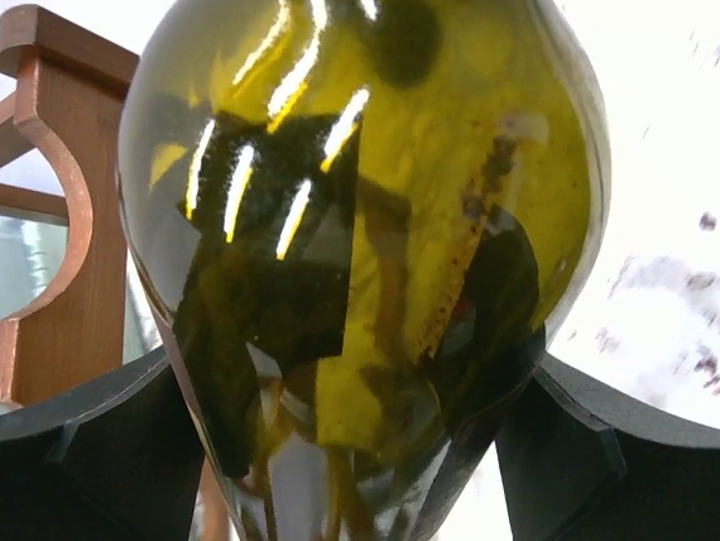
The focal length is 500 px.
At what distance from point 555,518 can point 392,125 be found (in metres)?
0.07

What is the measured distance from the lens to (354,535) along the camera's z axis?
0.303 feet

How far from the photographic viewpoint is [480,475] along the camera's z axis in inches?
12.92

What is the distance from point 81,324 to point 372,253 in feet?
0.50

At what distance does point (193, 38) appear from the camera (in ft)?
0.20

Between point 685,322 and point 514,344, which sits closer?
point 514,344

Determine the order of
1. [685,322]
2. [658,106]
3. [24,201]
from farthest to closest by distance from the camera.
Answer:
[24,201], [658,106], [685,322]

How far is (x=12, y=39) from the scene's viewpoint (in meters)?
0.17

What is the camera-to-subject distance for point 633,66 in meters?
0.30

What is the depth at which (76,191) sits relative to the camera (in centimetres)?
18.4

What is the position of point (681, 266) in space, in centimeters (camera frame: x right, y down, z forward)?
(18.3, -0.3, 27.4)

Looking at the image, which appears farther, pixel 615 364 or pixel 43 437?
pixel 615 364

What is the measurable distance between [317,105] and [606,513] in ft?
0.22

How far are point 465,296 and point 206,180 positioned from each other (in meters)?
0.04

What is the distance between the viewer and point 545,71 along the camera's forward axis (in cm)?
6.3

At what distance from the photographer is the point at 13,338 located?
0.16m

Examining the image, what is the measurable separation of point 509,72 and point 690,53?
0.993 feet

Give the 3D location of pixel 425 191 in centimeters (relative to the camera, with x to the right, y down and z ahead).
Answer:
(0.8, -1.0, 6.0)

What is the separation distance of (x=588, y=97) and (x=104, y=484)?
0.312 ft

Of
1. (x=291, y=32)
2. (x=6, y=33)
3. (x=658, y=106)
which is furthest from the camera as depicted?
(x=658, y=106)

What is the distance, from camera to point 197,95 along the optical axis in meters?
0.06

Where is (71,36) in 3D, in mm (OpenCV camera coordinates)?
(-103, -84, 179)

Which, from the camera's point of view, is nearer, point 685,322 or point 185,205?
point 185,205
